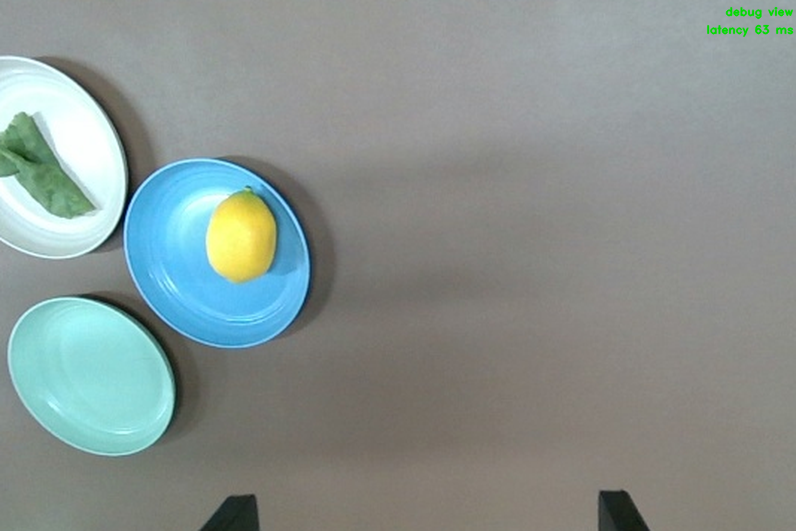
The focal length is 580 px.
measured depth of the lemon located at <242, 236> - 53.6 centimetres
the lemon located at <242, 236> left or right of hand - left
